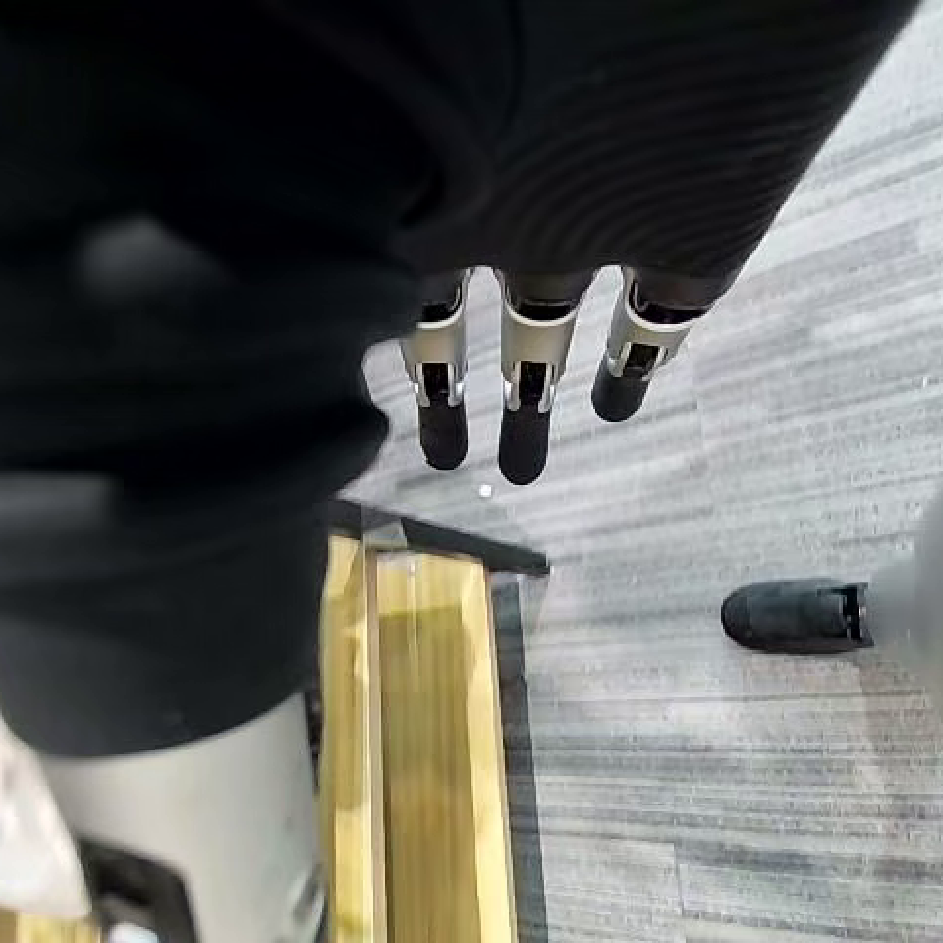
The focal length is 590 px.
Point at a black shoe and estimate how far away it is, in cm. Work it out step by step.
Position in the image: (786, 617)
Opposite edges: (796, 580), (796, 653)
Size in the image = 653 − 580 = 73 px
Physical size ≈ 6.2 cm
Depth = focal length × physical size / size in the image = 590 × 6.2 / 73 = 50.1 cm
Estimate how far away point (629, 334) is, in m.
0.128
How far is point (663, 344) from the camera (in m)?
0.129
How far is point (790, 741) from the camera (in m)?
0.513
